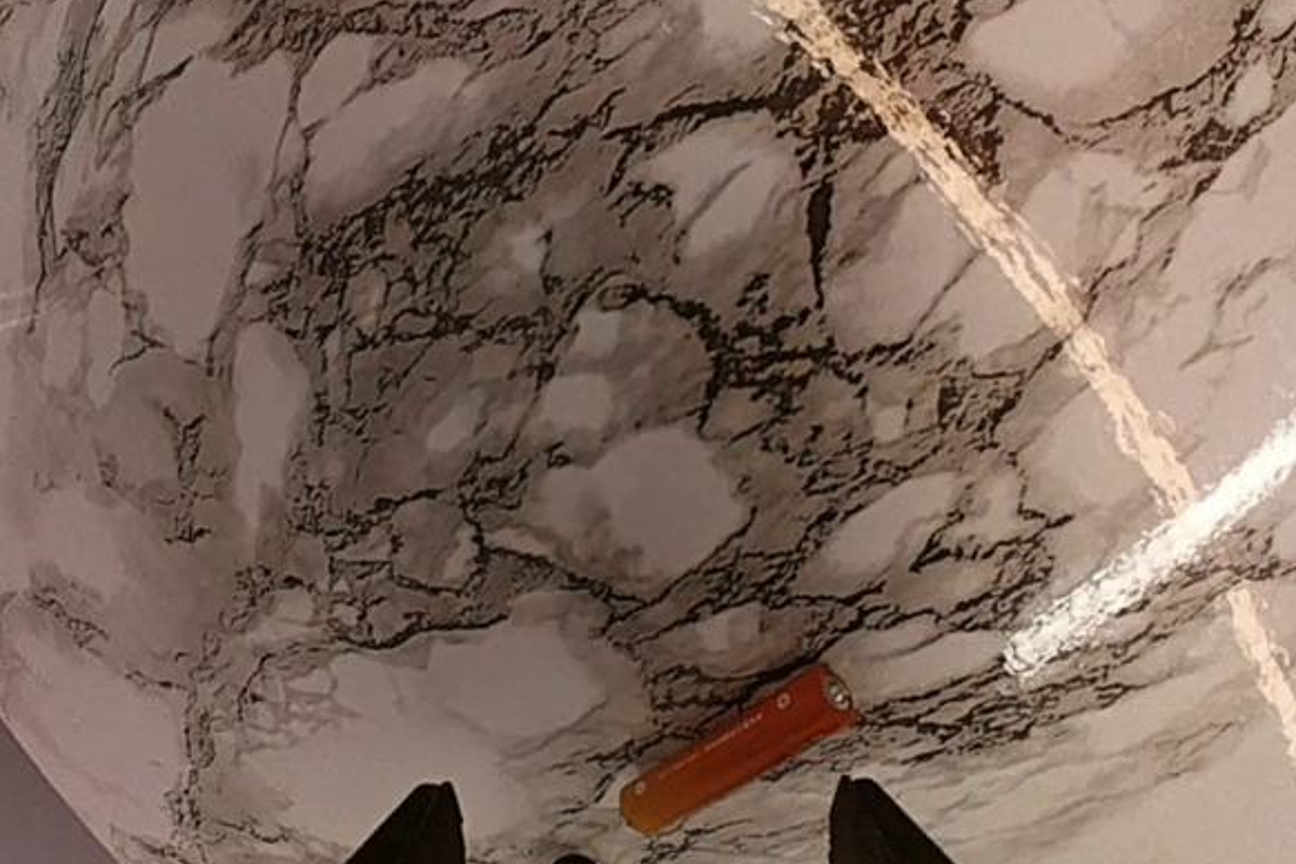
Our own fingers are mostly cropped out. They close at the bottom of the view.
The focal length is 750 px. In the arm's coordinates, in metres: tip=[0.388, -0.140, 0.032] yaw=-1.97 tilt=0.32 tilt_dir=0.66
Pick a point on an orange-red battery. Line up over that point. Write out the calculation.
Orange-red battery: pixel (813, 707)
Going straight down, the gripper lands at: (680, 735)
Error right in the picture ≈ 0.020 m
Error up in the picture ≈ 0.012 m
Picture right, in the arm's axes = (cos(yaw), sin(yaw)) = (cos(-1.97), sin(-1.97)) = (-0.389, -0.921)
Picture up, in the arm's axes = (-sin(yaw), cos(yaw)) = (0.921, -0.389)
Move = error right × picture right + error up × picture up = 0.020 × (-0.389, -0.921) + 0.012 × (0.921, -0.389) = (0.003, -0.023) m
Goal = tip + move = (0.388, -0.140) + (0.003, -0.023) = (0.391, -0.163) m
Distance to move = √(0.003² + (-0.023)²) = 0.023 m
Already lined up (within 0.02 m)? 0.023 ≥ 0.02, so no
